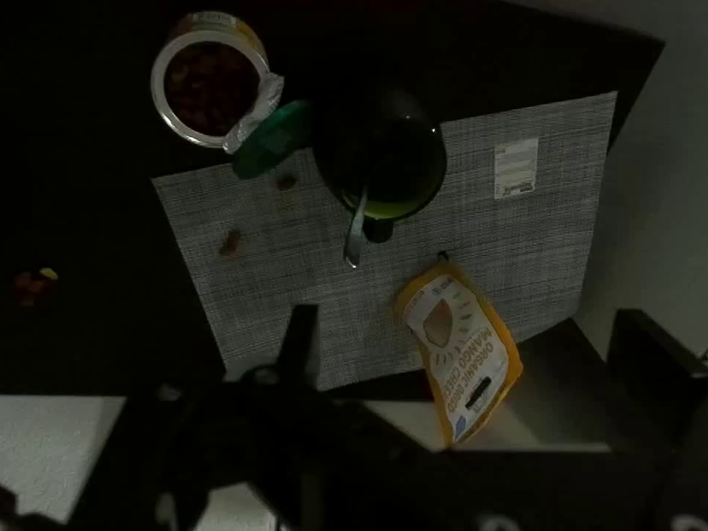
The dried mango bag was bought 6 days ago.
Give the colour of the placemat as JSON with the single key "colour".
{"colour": "grey"}
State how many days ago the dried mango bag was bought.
6 days ago
Which lies at a shorter distance from the camera: point (617, 348) or the dried mango bag near (464, 355)?
point (617, 348)
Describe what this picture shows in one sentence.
A dimly lit view from above shows a dark table with a woven grey placemat, a dark mug with a spoon in it, an open container of small brown pieces, and a bag of dried mango at the table's edge.
